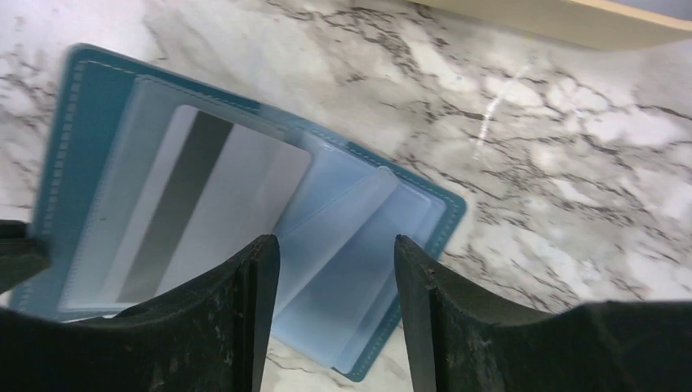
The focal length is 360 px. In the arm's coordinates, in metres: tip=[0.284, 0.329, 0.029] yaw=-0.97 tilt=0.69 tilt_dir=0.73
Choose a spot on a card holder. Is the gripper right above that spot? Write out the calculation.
Card holder: at (98, 105)
Spot straight below the gripper: (338, 237)
Offset right in the picture ≈ -0.058 m
Offset up in the picture ≈ 0.055 m
Picture right, in the arm's axes = (cos(yaw), sin(yaw)) = (cos(-0.97), sin(-0.97)) = (0.565, -0.825)
Picture up, in the arm's axes = (-sin(yaw), cos(yaw)) = (0.825, 0.565)
Move = offset right × picture right + offset up × picture up = -0.058 × (0.565, -0.825) + 0.055 × (0.825, 0.565) = (0.013, 0.079) m
New position = tip + move = (0.284, 0.329) + (0.013, 0.079) = (0.297, 0.408) m
Distance to move = √(0.013² + 0.079²) = 0.080 m
Lined up (within 0.02 m)? 0.080 ≥ 0.02, so no
